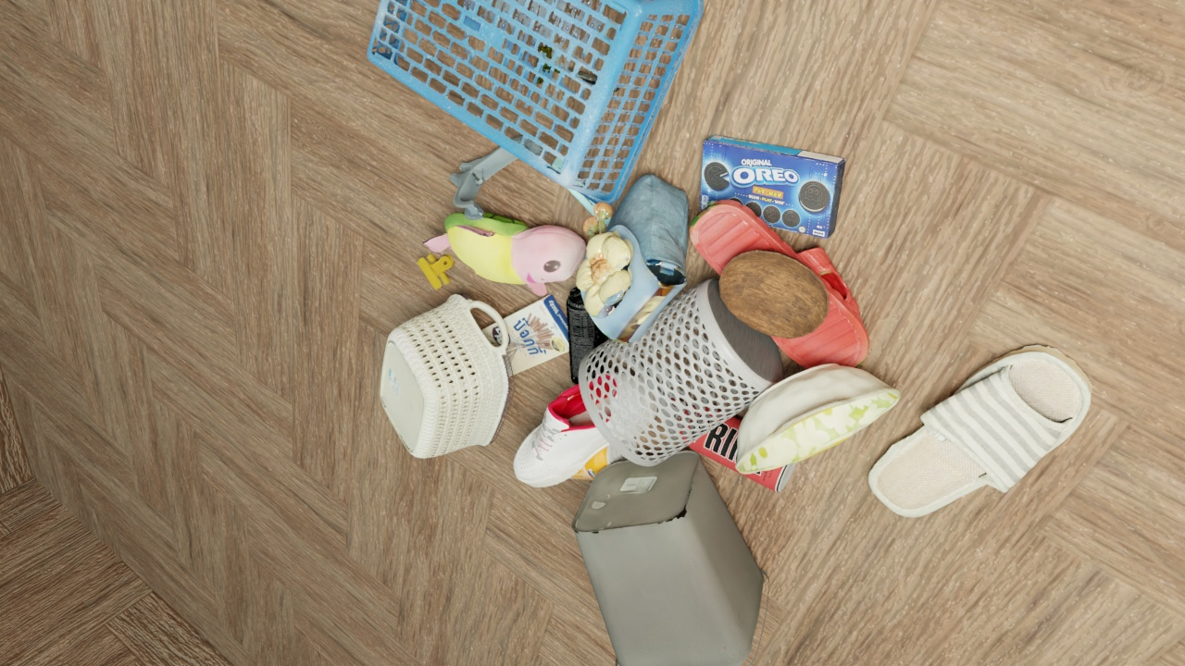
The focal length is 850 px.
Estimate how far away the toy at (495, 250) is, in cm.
111.6
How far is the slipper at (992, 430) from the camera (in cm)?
88.7
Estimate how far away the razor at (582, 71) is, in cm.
97.8
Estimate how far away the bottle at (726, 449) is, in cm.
106.1
